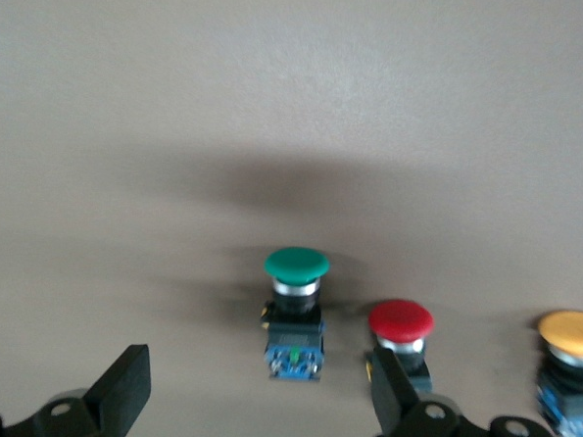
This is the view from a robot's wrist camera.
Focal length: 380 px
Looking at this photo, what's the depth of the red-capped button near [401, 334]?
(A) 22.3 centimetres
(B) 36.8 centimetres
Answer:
(A)
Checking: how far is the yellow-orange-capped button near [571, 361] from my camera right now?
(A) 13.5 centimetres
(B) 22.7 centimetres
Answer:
(B)
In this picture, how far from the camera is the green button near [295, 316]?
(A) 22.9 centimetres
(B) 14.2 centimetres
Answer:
(A)
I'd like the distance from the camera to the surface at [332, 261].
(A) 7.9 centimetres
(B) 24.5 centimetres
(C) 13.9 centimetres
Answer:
(B)
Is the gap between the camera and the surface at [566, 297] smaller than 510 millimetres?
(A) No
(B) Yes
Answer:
(B)
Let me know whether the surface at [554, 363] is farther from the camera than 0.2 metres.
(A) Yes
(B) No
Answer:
(A)
